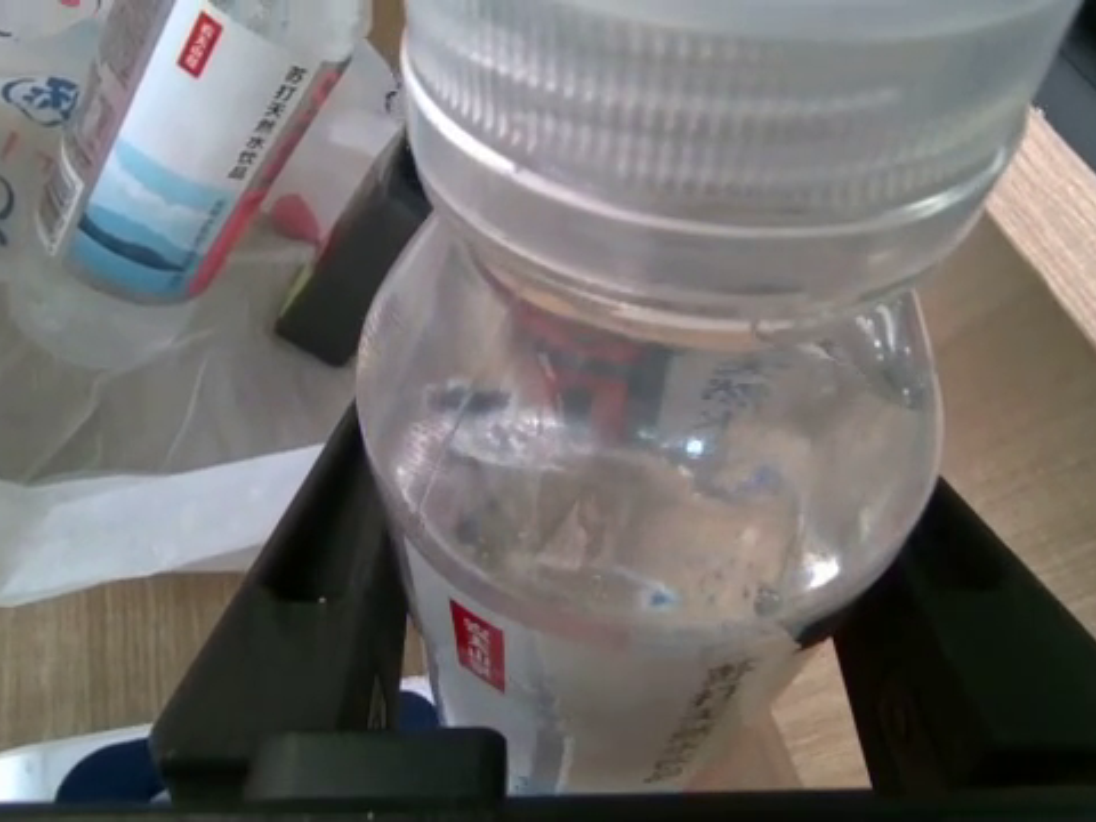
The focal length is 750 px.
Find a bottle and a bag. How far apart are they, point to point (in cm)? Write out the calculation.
Bottle: pixel (213, 71), depth: about 19.9 cm
Bag: pixel (58, 517), depth: about 19.0 cm
Offset across the image: about 12.4 cm
Depth offset = 19.9 - 19.0 = 0.9 cm
Total distance = sqrt(offset across the image^2 + depth offset^2) = sqrt(12.4^2 + 0.9^2) = 12.4 cm
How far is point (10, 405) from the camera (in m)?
0.24
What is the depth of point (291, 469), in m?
0.23
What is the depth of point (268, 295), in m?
0.33
